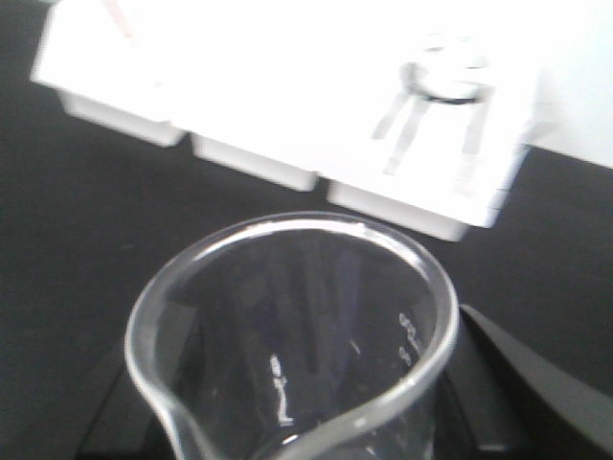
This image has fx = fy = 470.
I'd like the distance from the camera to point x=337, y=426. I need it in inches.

Around 5 in.

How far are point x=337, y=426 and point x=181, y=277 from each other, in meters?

Looks like 0.06 m.

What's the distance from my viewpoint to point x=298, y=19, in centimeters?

I'd say 55 cm.

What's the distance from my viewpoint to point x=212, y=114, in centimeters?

About 47 cm from the camera.

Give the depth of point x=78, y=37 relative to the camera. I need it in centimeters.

51 cm, roughly.

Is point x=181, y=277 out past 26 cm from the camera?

no

